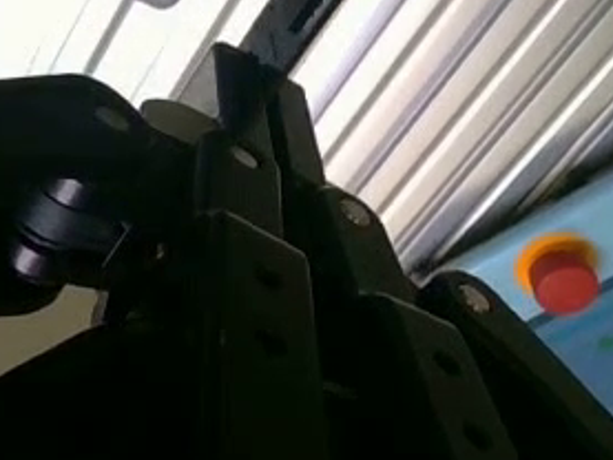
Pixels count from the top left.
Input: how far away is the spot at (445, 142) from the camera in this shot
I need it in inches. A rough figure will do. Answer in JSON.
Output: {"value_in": 17}
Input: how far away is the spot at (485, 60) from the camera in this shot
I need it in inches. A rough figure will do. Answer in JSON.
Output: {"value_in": 16}
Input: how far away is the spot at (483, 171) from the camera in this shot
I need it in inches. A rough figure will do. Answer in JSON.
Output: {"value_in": 17}
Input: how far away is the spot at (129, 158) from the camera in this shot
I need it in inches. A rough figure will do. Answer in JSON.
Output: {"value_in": 4}
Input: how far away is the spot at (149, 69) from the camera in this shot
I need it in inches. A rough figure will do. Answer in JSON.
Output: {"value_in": 15}
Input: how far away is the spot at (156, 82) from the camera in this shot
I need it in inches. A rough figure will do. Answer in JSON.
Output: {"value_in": 15}
